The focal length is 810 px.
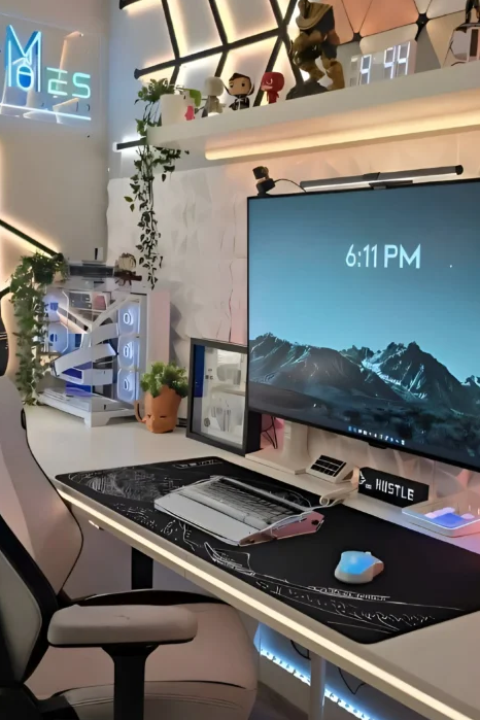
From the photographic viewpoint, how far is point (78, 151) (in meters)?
3.21

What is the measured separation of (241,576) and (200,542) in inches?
7.2

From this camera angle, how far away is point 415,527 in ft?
5.58

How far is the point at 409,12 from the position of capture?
6.50 ft

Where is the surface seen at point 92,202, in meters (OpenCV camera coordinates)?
(-0.59, -0.62, 3.26)

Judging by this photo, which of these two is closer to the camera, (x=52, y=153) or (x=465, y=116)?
(x=465, y=116)

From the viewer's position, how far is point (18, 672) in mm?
1442

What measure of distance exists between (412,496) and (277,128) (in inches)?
38.0

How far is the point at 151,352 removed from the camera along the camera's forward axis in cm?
273

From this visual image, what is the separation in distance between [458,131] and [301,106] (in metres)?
0.36

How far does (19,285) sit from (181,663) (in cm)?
177

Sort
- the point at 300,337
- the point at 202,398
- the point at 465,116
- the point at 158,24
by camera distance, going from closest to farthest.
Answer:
the point at 465,116 < the point at 300,337 < the point at 202,398 < the point at 158,24

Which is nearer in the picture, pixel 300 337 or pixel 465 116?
pixel 465 116

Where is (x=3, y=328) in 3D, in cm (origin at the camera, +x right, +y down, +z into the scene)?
(-48, -6, 165)

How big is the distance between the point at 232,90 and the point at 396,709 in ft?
5.77

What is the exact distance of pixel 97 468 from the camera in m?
2.13

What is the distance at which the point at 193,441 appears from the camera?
246cm

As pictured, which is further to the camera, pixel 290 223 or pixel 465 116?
pixel 290 223

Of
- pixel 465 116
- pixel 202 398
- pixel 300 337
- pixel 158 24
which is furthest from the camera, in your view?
pixel 158 24

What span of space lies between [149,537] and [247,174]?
1260 millimetres

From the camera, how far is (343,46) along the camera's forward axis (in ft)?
7.14

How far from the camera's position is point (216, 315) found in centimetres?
264

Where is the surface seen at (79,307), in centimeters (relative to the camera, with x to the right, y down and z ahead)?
(-56, -18, 286)
